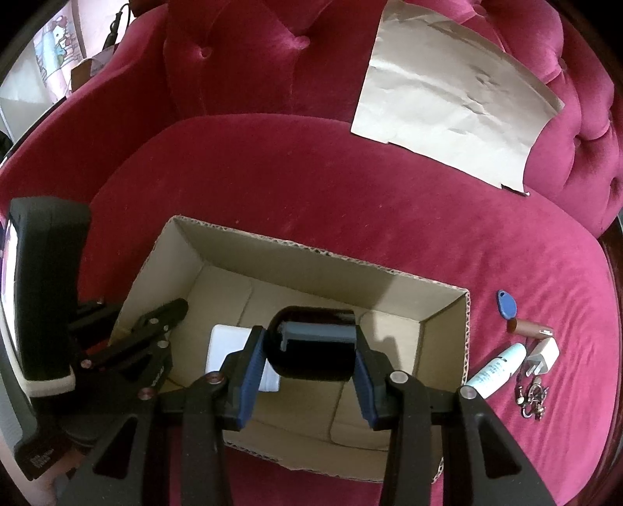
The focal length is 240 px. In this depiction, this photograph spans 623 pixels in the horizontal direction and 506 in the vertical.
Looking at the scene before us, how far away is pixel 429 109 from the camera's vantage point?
10.25 inches

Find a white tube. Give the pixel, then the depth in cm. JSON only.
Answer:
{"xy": [497, 368], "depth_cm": 14.4}

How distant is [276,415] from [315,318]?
104mm

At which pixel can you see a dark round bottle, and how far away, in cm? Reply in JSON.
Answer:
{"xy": [312, 343], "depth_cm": 9.5}

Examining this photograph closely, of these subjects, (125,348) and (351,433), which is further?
(351,433)

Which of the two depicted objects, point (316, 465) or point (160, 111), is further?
point (160, 111)

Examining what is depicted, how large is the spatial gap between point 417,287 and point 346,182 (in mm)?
162

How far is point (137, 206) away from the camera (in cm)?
25.0

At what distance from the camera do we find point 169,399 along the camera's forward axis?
0.213 feet

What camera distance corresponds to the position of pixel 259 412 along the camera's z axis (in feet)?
0.50

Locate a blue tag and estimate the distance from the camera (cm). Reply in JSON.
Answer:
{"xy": [506, 306], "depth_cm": 18.1}

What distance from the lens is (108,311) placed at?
0.415ft

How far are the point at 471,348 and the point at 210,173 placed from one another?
1.144ft

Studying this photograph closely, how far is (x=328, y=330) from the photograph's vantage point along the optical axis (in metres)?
0.10

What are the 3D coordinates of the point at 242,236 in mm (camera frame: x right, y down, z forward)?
(-41, -21, 146)

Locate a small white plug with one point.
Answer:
[543,356]

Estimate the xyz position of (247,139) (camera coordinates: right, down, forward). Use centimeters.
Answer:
(-8.7, -18.6, 30.1)

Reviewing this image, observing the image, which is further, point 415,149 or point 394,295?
point 415,149

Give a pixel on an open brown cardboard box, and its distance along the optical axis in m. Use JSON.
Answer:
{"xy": [351, 269], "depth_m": 0.141}

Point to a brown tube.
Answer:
[532, 328]

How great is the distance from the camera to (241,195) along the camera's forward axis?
24.8cm

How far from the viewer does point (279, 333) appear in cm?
9.8

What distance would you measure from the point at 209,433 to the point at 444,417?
0.07 meters
